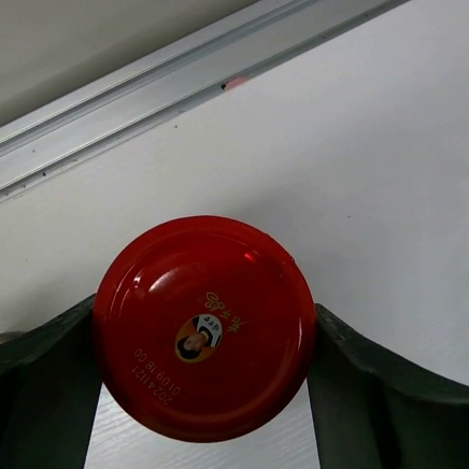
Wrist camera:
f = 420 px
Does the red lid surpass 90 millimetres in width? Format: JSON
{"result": false}
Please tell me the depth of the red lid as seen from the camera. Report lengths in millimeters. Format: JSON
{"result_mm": 123}
